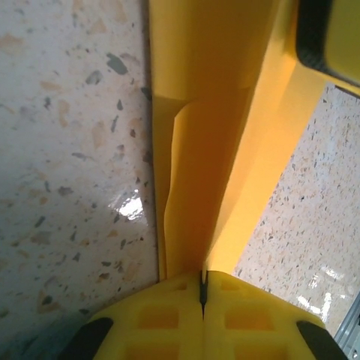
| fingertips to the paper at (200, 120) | 0.053 m. |
